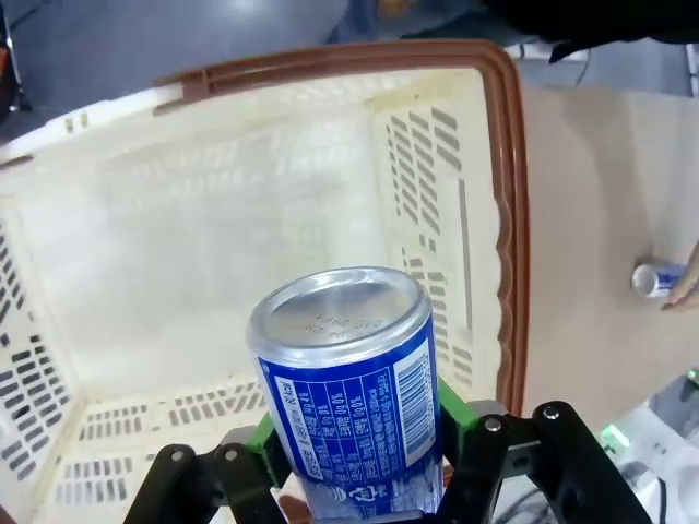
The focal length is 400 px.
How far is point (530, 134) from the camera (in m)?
0.391
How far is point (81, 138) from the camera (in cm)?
14.1
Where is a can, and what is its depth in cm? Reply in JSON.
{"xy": [350, 382], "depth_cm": 9.2}
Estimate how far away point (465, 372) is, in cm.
26.6
